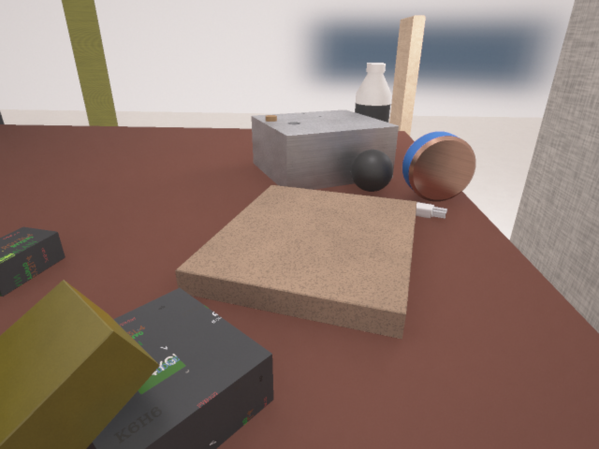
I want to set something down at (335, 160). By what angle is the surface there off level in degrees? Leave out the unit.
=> 90
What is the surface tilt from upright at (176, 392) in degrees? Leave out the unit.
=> 90
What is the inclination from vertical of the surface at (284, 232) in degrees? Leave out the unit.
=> 90
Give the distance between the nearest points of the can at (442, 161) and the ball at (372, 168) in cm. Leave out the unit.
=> 1.2
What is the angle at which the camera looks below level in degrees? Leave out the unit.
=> 25
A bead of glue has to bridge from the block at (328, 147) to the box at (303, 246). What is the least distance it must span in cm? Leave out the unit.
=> 3.3
